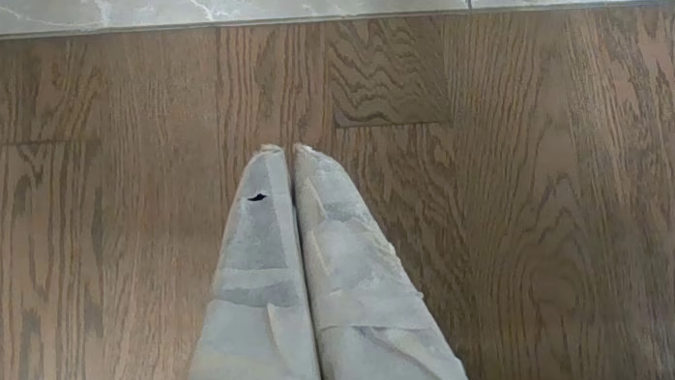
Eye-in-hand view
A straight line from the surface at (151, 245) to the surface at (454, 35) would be 41.5 cm long.
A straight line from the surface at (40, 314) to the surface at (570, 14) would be 67.9 cm long.
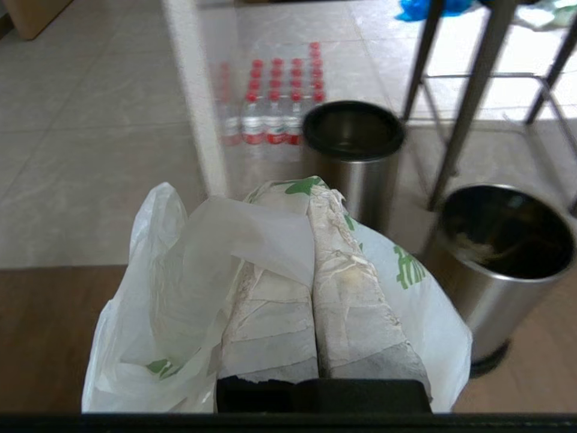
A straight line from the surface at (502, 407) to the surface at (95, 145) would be 129.5 cm long.
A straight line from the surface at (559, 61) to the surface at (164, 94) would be 129.6 cm long.
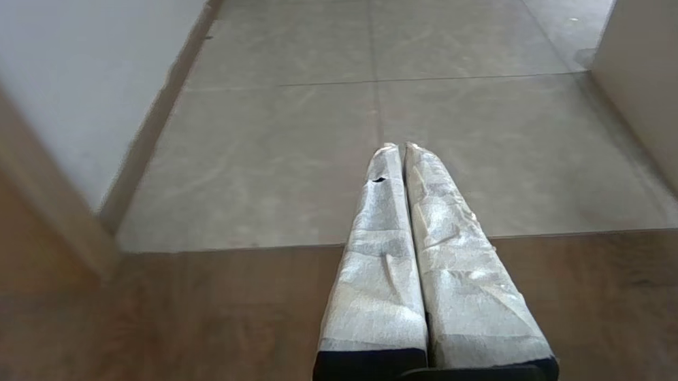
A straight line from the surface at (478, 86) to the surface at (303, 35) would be 65.7 cm long.
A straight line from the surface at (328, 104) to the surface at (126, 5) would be 56.0 cm long.
